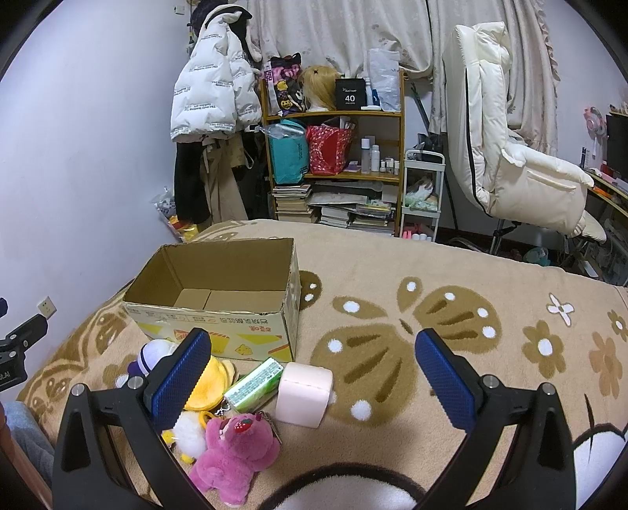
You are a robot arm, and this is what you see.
Check if the surface at column 340, row 102 is closer to camera than the surface at column 315, row 418.
A: Yes B: No
B: No

Check if the surface at column 253, row 139 is closer to camera than the surface at column 115, row 217.
A: Yes B: No
B: No

Check if the surface at column 336, row 162 is closer to camera than the surface at column 191, row 320.
A: No B: Yes
A: No

